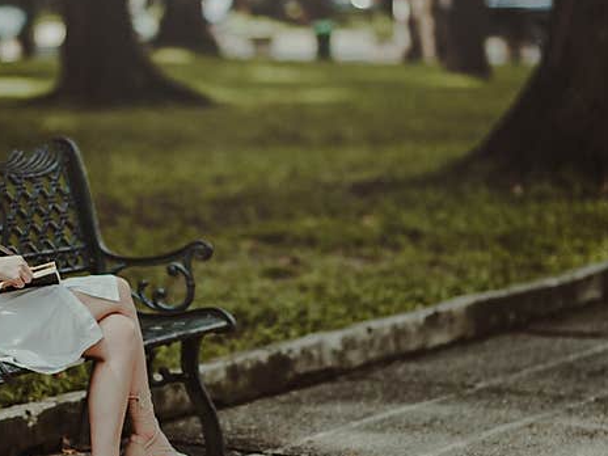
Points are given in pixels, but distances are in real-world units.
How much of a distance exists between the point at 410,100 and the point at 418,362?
1817 centimetres

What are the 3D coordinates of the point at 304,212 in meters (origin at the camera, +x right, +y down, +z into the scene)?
(0.00, -0.11, 14.31)

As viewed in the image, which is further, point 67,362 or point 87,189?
point 87,189

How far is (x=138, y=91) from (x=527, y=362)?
56.9ft

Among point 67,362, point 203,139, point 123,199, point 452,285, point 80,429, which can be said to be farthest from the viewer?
point 203,139

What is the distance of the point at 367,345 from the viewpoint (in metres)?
8.99

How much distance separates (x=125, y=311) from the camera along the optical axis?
6.38 metres

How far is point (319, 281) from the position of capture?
35.9 ft

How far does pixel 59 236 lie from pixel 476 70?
27.0 meters

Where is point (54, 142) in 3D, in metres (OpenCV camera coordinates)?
(-1.00, -0.35, 7.56)

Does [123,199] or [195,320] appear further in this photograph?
[123,199]

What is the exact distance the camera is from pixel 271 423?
25.5 feet

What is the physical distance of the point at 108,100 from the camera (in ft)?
83.6

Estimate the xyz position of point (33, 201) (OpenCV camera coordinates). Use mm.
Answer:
(-1056, -105, 7335)

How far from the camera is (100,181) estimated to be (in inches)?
643

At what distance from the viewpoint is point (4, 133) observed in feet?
67.0

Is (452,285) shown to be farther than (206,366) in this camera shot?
Yes

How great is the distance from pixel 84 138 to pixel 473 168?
21.3ft

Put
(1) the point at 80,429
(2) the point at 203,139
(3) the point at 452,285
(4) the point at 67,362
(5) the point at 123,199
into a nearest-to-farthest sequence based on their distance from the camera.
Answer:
(4) the point at 67,362
(1) the point at 80,429
(3) the point at 452,285
(5) the point at 123,199
(2) the point at 203,139

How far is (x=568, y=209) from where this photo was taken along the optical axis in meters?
13.7

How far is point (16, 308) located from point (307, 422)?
76.7 inches

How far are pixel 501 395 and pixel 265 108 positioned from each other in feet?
58.1

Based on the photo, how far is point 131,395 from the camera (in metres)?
6.54
